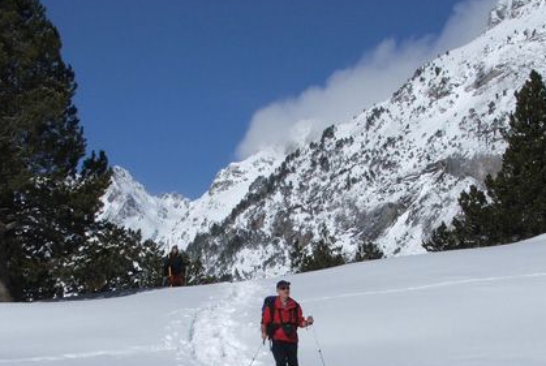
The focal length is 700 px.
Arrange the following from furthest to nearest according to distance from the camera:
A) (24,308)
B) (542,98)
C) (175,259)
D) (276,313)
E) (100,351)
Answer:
(542,98)
(175,259)
(24,308)
(100,351)
(276,313)

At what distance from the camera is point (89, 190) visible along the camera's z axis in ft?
73.7

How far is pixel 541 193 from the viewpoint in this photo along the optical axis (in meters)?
34.5

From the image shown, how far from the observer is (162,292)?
24.4 metres

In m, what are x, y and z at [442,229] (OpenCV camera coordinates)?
(10.17, 2.81, 41.41)

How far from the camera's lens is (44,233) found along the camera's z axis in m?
23.5

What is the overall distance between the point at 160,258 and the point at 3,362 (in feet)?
55.5

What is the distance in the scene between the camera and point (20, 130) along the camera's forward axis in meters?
21.9

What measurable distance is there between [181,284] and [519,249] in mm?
13618

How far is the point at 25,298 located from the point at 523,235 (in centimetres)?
2370

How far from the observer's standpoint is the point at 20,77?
2295cm

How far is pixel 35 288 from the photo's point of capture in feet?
95.0

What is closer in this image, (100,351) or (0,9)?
(100,351)

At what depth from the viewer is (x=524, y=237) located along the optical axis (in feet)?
115

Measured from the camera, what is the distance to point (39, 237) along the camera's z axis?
23743 millimetres

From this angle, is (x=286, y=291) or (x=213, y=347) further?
(x=213, y=347)

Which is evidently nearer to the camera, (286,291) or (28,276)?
(286,291)

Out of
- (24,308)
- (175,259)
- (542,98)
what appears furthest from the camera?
(542,98)

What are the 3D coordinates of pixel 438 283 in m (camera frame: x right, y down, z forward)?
(4.43, 2.68, 18.40)

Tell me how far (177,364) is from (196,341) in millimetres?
2289

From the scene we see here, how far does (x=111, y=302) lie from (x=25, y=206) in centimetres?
436

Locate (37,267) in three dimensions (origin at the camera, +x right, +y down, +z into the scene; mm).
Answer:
(-7317, 2645, 22085)

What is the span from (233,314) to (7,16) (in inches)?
456
